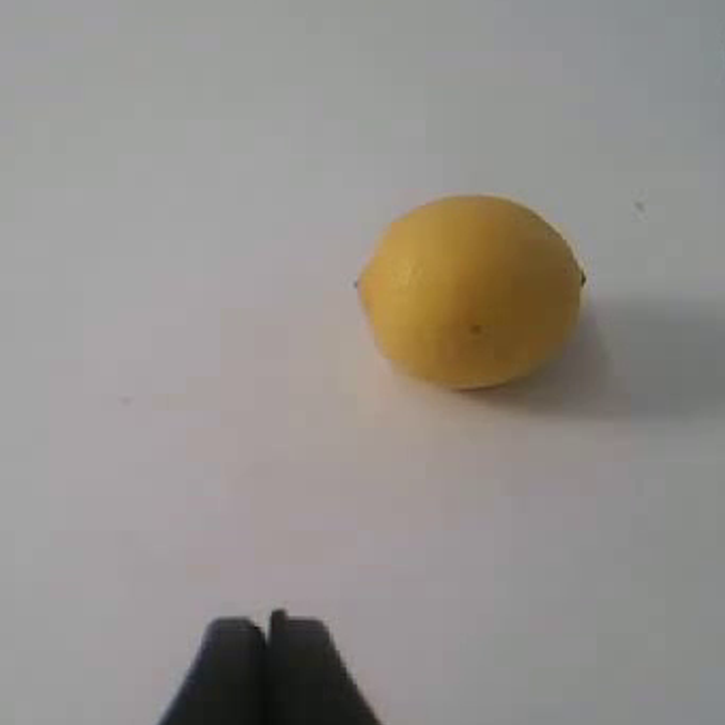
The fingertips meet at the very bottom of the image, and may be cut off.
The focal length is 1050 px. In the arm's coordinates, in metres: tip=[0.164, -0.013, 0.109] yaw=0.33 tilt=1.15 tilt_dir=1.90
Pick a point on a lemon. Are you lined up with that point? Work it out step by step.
Lemon: pixel (471, 289)
Going straight down, the gripper lands: below the image
Offset right in the image: about 0.056 m
Offset up in the image: about 0.161 m
Image right, in the arm's axes = (cos(yaw), sin(yaw)) = (cos(0.33), sin(0.33)) = (0.946, 0.324)
Image up, in the arm's axes = (-sin(yaw), cos(yaw)) = (-0.324, 0.946)
Move = offset right * image right + offset up * image up = 0.056 * (0.946, 0.324) + 0.161 * (-0.324, 0.946) = (0.001, 0.170) m
New position = tip + move = (0.164, -0.013) + (0.001, 0.170) = (0.165, 0.157) m
Length of the move = sqrt(0.001^2 + 0.170^2) = 0.170 m
Lined up (within 0.02 m)? 0.170 >= 0.02, so no
